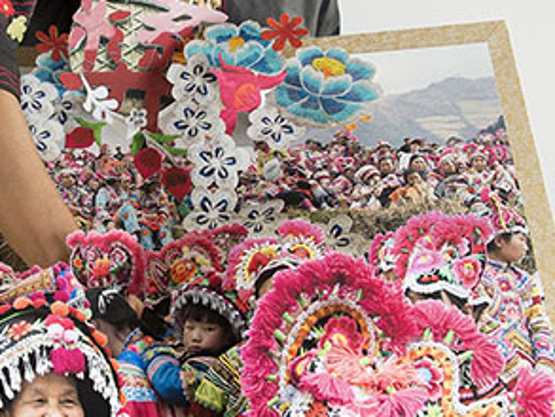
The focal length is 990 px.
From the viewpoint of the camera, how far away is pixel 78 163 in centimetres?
103

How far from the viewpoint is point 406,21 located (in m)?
1.69

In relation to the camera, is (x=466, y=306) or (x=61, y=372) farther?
(x=466, y=306)

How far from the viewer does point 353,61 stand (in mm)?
1073

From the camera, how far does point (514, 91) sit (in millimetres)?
1066

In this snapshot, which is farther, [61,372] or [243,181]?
[243,181]

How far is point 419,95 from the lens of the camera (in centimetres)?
106

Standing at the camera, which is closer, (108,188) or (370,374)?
(370,374)

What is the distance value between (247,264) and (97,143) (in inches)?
8.7

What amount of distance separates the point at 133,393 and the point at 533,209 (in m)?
0.45

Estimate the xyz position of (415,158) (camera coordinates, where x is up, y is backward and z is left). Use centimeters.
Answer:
(5, -105, -14)

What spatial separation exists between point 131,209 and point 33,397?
0.26m

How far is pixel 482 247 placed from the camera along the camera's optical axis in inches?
40.5

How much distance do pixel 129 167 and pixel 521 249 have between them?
1.34ft

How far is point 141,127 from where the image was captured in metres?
1.04

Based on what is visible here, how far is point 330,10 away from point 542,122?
60cm

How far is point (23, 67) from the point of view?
1044 millimetres

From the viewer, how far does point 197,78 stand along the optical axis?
105cm

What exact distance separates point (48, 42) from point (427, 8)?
0.83m

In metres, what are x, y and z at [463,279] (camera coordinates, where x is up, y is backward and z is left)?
(-0.07, -0.98, -0.18)

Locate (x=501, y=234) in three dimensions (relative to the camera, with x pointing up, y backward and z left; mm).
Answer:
(-24, -1036, -223)
